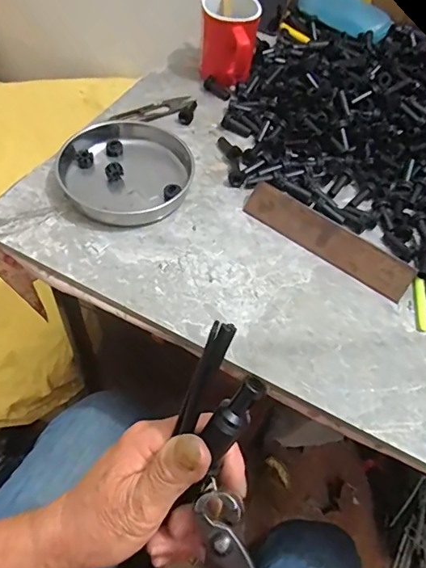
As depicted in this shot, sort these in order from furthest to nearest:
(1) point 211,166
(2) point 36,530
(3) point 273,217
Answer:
1. (1) point 211,166
2. (3) point 273,217
3. (2) point 36,530

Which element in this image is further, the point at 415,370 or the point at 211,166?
the point at 211,166

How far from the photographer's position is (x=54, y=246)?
1.501ft

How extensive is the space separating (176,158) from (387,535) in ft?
3.304

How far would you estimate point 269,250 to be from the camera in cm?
48.1

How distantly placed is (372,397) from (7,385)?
0.709 m

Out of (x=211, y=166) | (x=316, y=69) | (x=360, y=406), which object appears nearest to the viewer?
(x=360, y=406)

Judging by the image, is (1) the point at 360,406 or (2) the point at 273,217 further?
(2) the point at 273,217

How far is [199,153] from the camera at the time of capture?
559 millimetres

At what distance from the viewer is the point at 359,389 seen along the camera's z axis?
39.5 centimetres

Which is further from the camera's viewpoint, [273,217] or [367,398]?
[273,217]

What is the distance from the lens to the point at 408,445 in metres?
0.372

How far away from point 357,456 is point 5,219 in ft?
3.301

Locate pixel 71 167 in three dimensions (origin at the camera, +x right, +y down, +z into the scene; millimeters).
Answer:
(-158, -130, 519)

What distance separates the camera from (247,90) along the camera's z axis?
24.51 inches

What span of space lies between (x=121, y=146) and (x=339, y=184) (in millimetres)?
256

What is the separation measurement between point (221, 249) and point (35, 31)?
3.901ft

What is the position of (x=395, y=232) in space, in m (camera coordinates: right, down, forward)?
(0.197, -0.056, 0.503)

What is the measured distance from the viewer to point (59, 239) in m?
0.463

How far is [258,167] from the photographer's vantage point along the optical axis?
536 mm

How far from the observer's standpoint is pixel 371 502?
110.3cm

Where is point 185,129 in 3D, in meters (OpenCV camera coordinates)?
(-0.035, -0.194, 0.584)

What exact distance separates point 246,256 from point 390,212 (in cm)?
17.4
